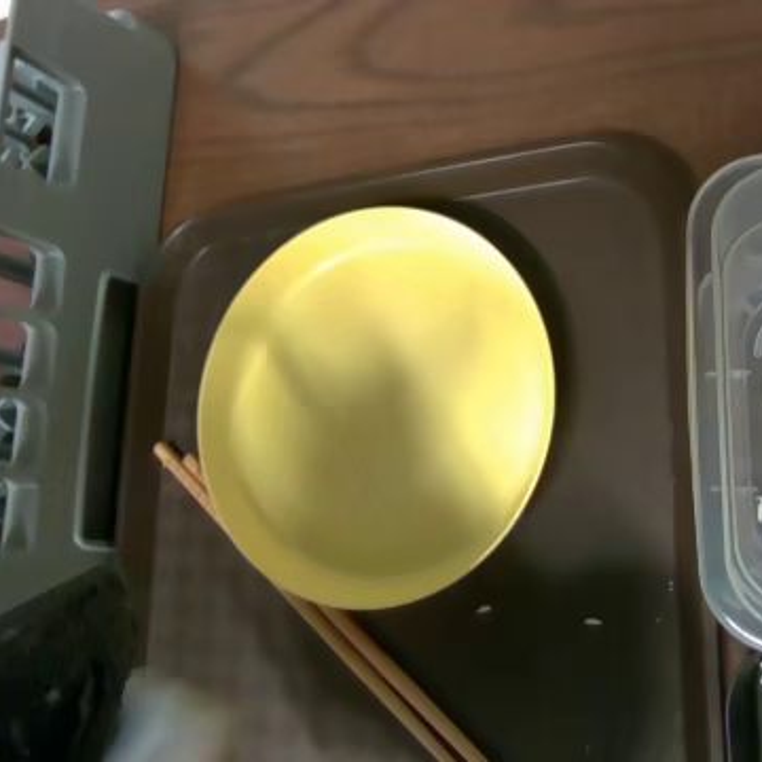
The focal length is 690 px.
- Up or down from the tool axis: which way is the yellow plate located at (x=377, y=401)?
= down
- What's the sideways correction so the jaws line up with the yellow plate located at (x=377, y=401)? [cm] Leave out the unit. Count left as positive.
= 4.3
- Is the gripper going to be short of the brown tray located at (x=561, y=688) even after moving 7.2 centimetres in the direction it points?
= Yes
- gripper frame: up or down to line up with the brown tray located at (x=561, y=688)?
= down
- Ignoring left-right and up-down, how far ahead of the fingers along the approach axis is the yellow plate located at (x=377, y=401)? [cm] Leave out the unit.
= 22.6
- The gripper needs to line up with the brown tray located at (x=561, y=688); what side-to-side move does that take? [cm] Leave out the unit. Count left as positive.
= -3.9
